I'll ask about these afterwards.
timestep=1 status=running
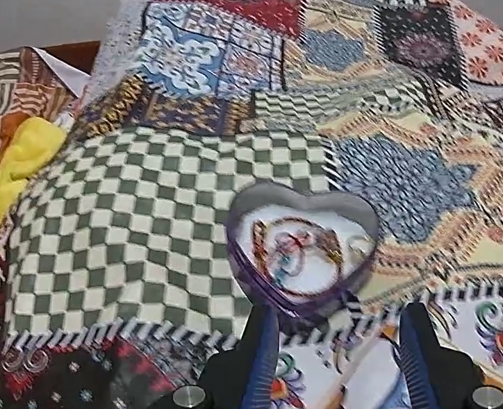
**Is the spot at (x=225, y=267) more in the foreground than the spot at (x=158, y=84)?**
yes

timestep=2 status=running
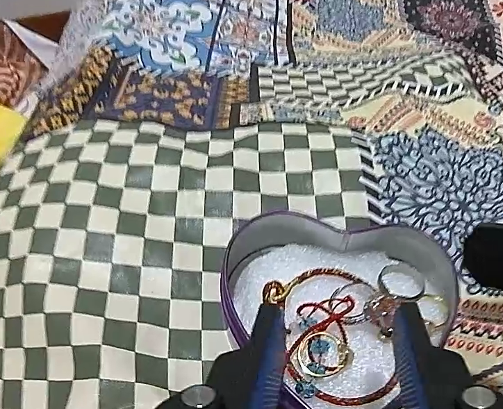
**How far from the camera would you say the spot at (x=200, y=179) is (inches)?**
about 8.9 inches

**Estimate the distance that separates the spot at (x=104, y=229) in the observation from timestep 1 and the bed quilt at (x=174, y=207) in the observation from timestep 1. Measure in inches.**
about 2.2 inches

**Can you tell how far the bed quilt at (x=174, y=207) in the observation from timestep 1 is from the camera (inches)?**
about 12.2 inches

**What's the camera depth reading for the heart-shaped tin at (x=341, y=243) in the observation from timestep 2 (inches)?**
about 7.6 inches

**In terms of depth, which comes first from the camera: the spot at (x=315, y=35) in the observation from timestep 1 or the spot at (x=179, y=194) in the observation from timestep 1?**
the spot at (x=179, y=194) in the observation from timestep 1

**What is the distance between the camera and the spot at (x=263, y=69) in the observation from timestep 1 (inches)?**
about 22.3 inches

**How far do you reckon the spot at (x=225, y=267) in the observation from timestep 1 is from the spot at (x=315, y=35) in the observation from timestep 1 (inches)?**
about 20.1 inches

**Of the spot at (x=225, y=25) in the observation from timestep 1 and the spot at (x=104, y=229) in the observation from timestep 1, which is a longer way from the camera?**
the spot at (x=225, y=25) in the observation from timestep 1

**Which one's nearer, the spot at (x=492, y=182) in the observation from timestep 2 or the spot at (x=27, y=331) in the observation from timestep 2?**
the spot at (x=27, y=331) in the observation from timestep 2

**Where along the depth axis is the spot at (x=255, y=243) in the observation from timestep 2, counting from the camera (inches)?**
about 7.3 inches

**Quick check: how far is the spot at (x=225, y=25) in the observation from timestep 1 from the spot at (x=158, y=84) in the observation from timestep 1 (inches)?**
about 6.9 inches

